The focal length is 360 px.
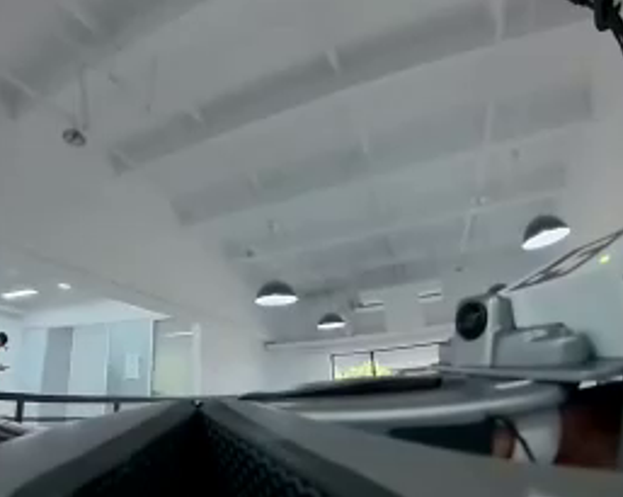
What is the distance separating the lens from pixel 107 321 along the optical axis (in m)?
4.839

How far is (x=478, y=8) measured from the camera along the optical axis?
266.8 cm

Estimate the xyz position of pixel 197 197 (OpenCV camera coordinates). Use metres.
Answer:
(-1.490, -0.678, 4.678)

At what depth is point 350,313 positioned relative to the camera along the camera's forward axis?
6368 millimetres

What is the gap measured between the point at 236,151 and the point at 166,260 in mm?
1724

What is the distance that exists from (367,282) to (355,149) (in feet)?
9.499

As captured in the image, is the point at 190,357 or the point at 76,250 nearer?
the point at 76,250

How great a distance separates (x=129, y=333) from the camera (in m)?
4.903

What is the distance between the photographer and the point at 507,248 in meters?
6.402

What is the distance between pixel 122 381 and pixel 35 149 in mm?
3603

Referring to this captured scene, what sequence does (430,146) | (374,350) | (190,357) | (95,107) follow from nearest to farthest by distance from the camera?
1. (95,107)
2. (430,146)
3. (190,357)
4. (374,350)

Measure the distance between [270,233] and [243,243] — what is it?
0.477m

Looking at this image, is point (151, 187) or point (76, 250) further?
point (151, 187)

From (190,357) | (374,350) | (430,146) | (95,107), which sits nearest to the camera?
(95,107)

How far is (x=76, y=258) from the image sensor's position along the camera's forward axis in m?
3.058

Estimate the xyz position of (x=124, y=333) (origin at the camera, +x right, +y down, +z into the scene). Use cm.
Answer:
(-267.6, 132.8, 487.4)

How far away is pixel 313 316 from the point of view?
20.983 ft

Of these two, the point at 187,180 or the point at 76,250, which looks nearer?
the point at 76,250

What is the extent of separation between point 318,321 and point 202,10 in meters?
5.080

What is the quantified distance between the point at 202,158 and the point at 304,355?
377.7 centimetres

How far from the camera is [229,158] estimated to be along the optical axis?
3.978m

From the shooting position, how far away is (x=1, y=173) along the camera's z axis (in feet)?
7.460

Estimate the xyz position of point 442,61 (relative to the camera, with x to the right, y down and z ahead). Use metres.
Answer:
(1.177, -1.523, 2.974)
